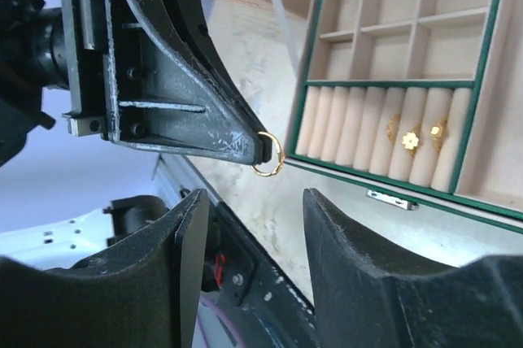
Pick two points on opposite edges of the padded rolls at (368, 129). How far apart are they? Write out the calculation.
Real size ≈ 6.0 cm
Edges: (361, 170), (376, 88)
Size in pixels = √((376 − 361)² + (170 − 88)²) = 83 px
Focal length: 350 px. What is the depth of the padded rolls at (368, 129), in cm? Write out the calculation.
Distance from the camera = focal length × real size / size in pixels = 350 × 6.0 / 83 = 25.3 cm
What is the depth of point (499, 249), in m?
0.23
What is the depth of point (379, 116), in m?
0.25
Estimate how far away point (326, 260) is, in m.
0.10
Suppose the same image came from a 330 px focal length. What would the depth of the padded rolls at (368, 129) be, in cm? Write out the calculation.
Distance from the camera = focal length × real size / size in pixels = 330 × 6.0 / 83 = 23.9 cm
